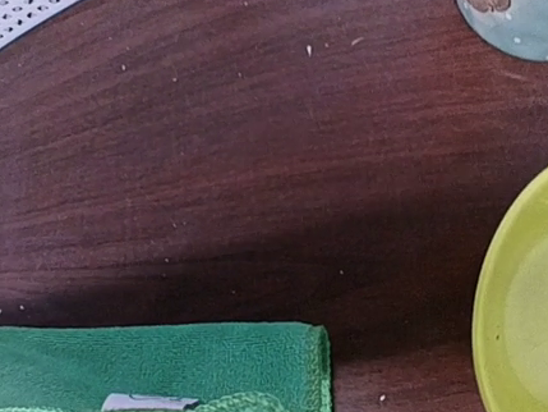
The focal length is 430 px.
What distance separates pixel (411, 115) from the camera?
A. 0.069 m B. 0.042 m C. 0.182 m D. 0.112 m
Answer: C
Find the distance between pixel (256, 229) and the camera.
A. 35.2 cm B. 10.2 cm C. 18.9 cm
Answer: C
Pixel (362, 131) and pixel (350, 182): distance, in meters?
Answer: 0.024 m
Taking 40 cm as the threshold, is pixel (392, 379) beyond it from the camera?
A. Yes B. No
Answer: B
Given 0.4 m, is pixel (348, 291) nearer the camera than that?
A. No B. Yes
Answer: B
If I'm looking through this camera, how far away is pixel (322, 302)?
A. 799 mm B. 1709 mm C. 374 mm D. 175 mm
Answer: D
